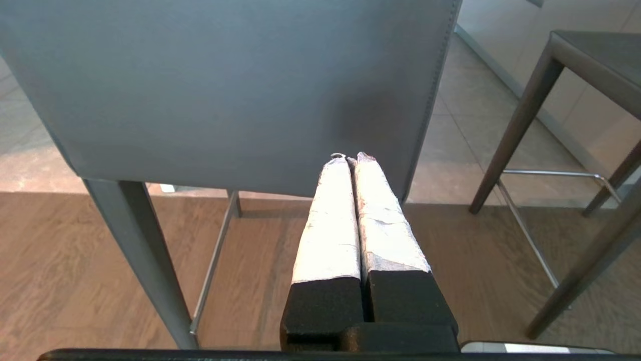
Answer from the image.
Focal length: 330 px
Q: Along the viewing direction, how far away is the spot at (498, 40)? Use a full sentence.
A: The picture puts the spot at (498, 40) at a depth of 179 cm.
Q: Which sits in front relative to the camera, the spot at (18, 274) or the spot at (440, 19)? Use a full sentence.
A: Between the spot at (18, 274) and the spot at (440, 19), the one that comes first in depth is the spot at (440, 19).
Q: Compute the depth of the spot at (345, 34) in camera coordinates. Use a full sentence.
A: The spot at (345, 34) sits 22 cm from the camera.
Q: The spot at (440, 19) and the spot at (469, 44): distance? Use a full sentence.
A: The vector from the spot at (440, 19) to the spot at (469, 44) has a length of 229 cm.
